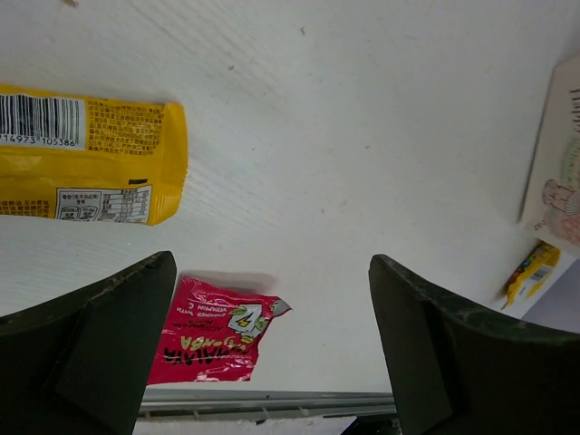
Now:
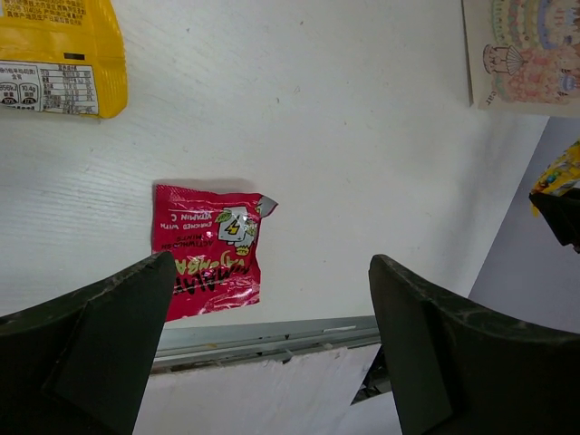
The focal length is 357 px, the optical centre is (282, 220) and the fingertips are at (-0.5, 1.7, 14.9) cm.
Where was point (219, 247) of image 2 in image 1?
[226, 333]
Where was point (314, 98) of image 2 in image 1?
[359, 211]
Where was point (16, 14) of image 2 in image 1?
[96, 148]
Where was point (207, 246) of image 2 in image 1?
[215, 330]
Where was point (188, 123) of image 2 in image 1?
[229, 226]
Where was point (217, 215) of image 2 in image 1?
[231, 309]
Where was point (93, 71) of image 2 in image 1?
[152, 189]
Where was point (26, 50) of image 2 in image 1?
[95, 179]
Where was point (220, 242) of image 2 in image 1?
[228, 329]
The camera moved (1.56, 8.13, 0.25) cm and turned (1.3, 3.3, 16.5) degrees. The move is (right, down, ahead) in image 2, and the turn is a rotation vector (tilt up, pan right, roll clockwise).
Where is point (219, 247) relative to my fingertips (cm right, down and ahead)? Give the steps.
Same point in image 1: (226, 333)
Lens distortion: small
With the camera's turn undone = (226, 333) rotated by (-1.3, -3.3, -16.5) degrees = (241, 357)
Shift in y = 357 - 247 = 110 px
Pixels from centre = 357 - 220 = 137 px
Depth = (focal length × move down - pixels from centre × move ahead) / shift = (357 × 8.13 - 137 × 0.25) / 110 = (2902.41 - 34.25) / 110 = 2868.16 / 110 = 26.1 cm
Right of the camera = (x - centre x) × depth / focal length = (219 - 282) × 26.1 / 357 = -4.6 cm
Down from the camera = (y - centre y) × depth / focal length = (247 - 220) × 26.1 / 357 = 2.0 cm
From the fingertips = (right, down, depth) - fingertips = (-4.6, 2.0, 26.1) - (-0.5, 1.7, 14.9) = (-4.1, 0.3, 11.2) cm
Would closing now pinch that exact spot? no
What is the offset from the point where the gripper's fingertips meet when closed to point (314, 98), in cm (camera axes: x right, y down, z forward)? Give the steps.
Same point in image 1: (359, 211)
Lens distortion: small
With the camera's turn undone = (359, 211) rotated by (-1.3, -3.3, -16.5) degrees = (333, 201)
Shift in y = 201 - 98 = 103 px
Pixels from centre = 201 - 220 = -19 px
Depth = (focal length × move down - pixels from centre × move ahead) / shift = (357 × 8.13 - (-19) × 0.25) / 103 = (2902.41 - (-4.75)) / 103 = 2907.16 / 103 = 28.2 cm
Right of the camera = (x - centre x) × depth / focal length = (314 - 282) × 28.2 / 357 = 2.5 cm
Down from the camera = (y - centre y) × depth / focal length = (98 - 220) × 28.2 / 357 = -9.6 cm
From the fingertips = (right, down, depth) - fingertips = (2.5, -9.6, 28.2) - (-0.5, 1.7, 14.9) = (3.0, -11.3, 13.3) cm
Would closing now pinch that exact spot? no
